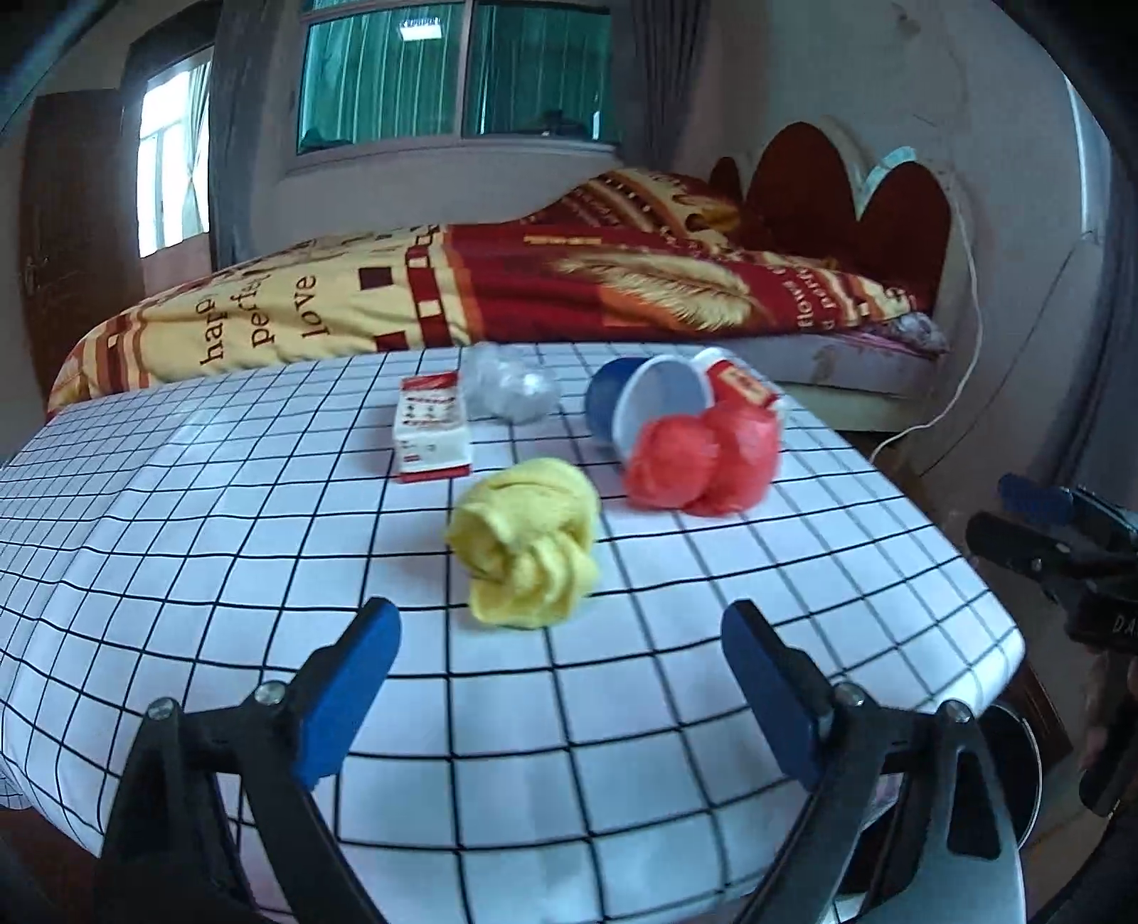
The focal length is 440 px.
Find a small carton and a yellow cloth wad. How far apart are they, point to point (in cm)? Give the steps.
Small carton: at (432, 434), depth: about 26.8 cm
Yellow cloth wad: at (523, 527), depth: about 17.7 cm
Gap across the image: about 8.2 cm
Depth gap = 26.8 - 17.7 = 9.1 cm
Straight-line distance = sqrt(gap across the image^2 + depth gap^2) = sqrt(8.2^2 + 9.1^2) = 12.2 cm
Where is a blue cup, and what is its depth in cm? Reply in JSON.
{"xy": [630, 392], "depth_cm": 25.3}
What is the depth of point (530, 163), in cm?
156.2
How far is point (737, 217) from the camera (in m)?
1.180
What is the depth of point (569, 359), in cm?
47.9
